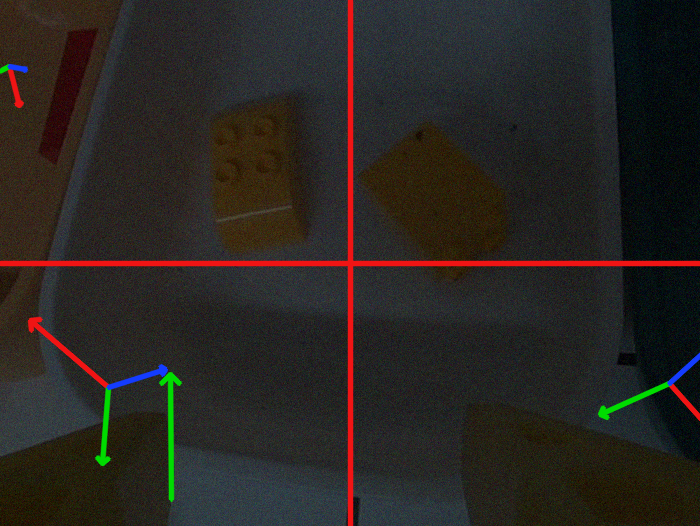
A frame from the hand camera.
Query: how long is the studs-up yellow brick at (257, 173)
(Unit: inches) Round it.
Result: 2 in
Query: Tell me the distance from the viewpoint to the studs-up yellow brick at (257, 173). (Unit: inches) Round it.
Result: 9 in
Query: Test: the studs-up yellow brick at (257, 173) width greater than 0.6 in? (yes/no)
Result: yes
